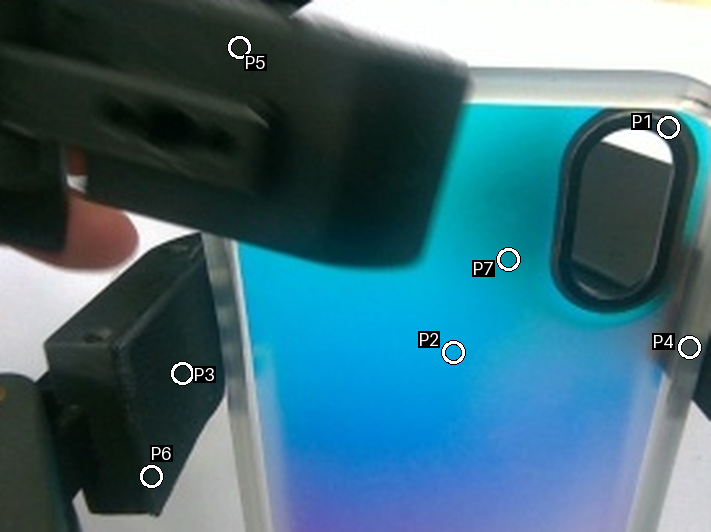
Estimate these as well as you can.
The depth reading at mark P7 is 8 centimeters.
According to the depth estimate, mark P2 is 8 centimeters from the camera.
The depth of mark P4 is 8 centimeters.
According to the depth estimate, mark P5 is 5 centimeters from the camera.
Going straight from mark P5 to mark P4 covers 7 centimeters.
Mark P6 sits 7 centimeters from the camera.
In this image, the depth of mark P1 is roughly 7 centimeters.
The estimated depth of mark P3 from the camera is 8 centimeters.
